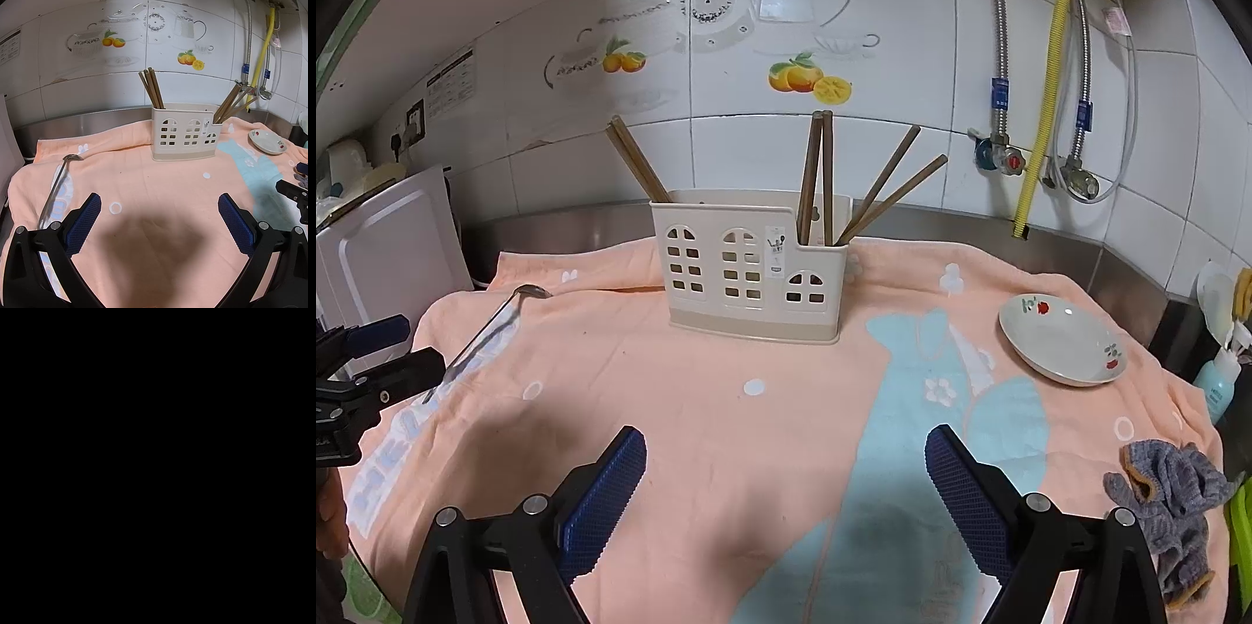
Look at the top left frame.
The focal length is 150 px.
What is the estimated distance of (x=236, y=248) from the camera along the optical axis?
18.4 centimetres

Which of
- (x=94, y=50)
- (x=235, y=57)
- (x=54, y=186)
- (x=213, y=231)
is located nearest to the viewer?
(x=213, y=231)

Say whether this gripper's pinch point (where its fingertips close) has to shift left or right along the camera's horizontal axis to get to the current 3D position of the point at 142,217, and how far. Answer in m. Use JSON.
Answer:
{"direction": "left", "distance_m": 0.025}

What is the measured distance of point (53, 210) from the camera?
23.6 cm

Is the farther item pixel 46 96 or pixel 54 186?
pixel 46 96

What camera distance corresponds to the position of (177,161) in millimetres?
394

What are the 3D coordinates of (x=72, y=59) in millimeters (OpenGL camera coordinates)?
(-230, 262, -297)

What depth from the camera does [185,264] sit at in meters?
0.17

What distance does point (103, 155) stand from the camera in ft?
1.26

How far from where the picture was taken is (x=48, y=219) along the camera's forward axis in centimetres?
21.7

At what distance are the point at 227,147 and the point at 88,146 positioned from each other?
0.46m

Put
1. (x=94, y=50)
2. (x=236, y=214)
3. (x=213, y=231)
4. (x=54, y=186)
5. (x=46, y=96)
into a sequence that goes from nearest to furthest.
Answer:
(x=236, y=214), (x=213, y=231), (x=54, y=186), (x=94, y=50), (x=46, y=96)

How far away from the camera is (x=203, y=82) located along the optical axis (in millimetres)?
439

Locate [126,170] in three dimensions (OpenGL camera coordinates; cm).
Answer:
(-6.8, -4.1, -35.2)

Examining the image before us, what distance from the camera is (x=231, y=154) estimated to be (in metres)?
0.43

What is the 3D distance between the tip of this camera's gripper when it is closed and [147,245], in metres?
0.13

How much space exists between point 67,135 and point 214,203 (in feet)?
1.44

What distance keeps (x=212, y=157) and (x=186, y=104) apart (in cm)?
17.6

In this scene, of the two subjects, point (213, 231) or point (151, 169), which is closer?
point (213, 231)

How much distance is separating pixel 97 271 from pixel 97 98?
0.42m

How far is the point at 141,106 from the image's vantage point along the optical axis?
0.43 metres

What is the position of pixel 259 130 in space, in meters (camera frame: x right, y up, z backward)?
(0.475, 0.107, -0.530)

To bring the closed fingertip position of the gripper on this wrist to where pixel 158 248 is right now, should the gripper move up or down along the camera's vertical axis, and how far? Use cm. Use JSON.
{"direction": "down", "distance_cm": 11.6}

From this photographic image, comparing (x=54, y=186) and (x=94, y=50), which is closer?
(x=54, y=186)

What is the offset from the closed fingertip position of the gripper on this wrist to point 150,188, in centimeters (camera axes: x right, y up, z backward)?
(-1.2, -4.0, -17.8)

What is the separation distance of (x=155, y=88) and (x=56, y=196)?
1.040 ft

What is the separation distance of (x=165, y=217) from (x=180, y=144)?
0.19 metres
